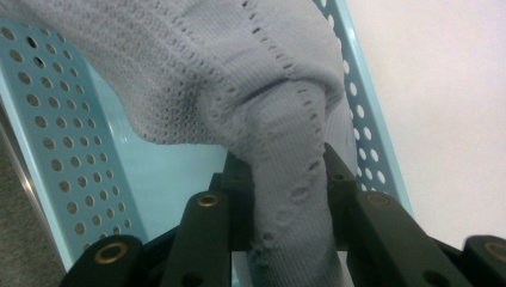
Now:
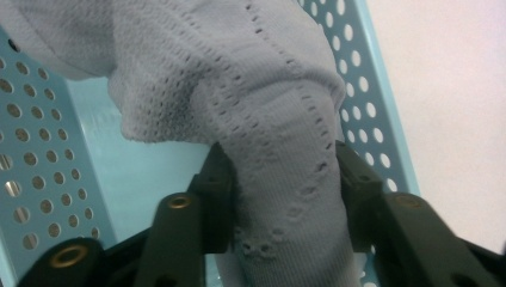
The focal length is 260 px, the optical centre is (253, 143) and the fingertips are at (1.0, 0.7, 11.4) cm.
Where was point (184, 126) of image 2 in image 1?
[195, 131]
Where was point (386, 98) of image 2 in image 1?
[371, 100]
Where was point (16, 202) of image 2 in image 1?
[67, 197]
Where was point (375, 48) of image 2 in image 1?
[358, 54]
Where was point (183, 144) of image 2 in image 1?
[198, 146]
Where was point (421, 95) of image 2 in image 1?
[416, 92]
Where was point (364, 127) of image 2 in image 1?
[356, 126]
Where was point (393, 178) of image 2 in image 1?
[382, 176]
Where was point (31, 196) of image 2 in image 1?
[77, 192]
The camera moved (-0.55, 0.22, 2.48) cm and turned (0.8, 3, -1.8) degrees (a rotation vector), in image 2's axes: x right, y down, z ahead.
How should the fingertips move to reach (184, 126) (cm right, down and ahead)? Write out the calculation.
Same point in image 1: (195, 131)
Lens distortion: small
Corrected for the turn = (195, 131) rotated by (-0.8, -3, 1.8) degrees = (181, 132)
Disparity in y = 132 − 126 = 6 px, too small to triangulate
Depth by eye ≈ 9.4 cm
Right of the camera = (x − centre x) × depth ÷ focal length = (184 − 253) × 9.4 ÷ 260 = -2.5 cm
Down from the camera = (y − centre y) × depth ÷ focal length = (126 − 143) × 9.4 ÷ 260 = -0.6 cm
Offset = (right, down, depth) − fingertips = (-2.5, -0.6, 9.4) − (1.0, 0.7, 11.4) = (-3.5, -1.3, -2.0) cm
If I closed now, would that point be between the fingertips? no
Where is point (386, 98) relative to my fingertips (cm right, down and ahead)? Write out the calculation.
Same point in image 1: (371, 100)
Lens distortion: small
Corrected for the turn = (371, 100) rotated by (-0.8, -3, 1.8) degrees = (356, 108)
Disparity in x = 356 − 386 = -30 px
Pixels from centre = 356 − 253 = 103 px
Depth = (focal length × move right − pixels from centre × move ahead) ÷ disparity = (260 × (-0.55) − 103 × 2.48) ÷ (-30) = (-143 − 255.44) ÷ (-30) = -398.44 ÷ (-30) = 13.3 cm
Right of the camera = (x − centre x) × depth ÷ focal length = (386 − 253) × 13.3 ÷ 260 = 6.8 cm
Down from the camera = (y − centre y) × depth ÷ focal length = (98 − 143) × 13.3 ÷ 260 = -2.3 cm
Offset = (right, down, depth) − fingertips = (6.8, -2.3, 13.3) − (1.0, 0.7, 11.4) = (5.8, -3.0, 1.9) cm
If I closed now, would that point be between the fingertips? no
